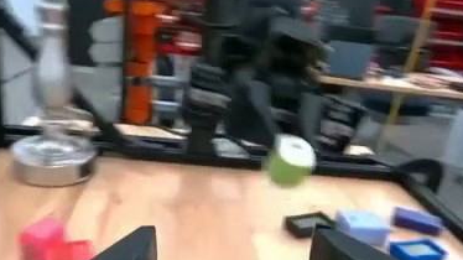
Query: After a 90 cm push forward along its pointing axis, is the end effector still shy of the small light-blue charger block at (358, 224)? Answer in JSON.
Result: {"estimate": false}
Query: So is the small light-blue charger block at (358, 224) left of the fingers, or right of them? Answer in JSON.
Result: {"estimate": "right"}
